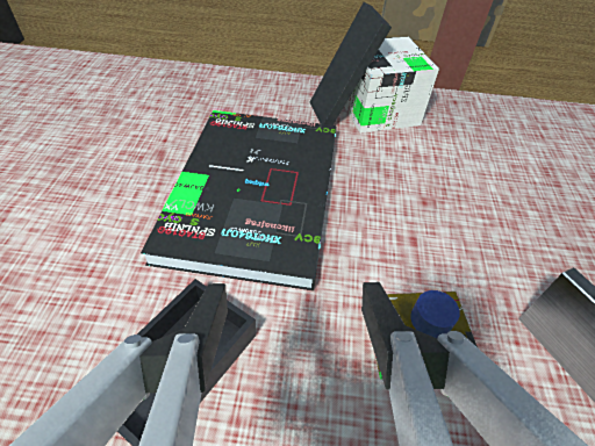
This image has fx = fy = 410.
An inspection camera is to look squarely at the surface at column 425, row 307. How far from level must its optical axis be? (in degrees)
89 deg
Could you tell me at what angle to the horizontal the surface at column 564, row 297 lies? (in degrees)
90 deg
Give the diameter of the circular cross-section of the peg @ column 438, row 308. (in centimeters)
2.9 cm
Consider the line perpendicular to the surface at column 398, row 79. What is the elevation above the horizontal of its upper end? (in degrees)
0 deg
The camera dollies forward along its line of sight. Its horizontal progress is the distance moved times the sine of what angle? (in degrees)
42 deg
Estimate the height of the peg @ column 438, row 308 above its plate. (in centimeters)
1.7 cm
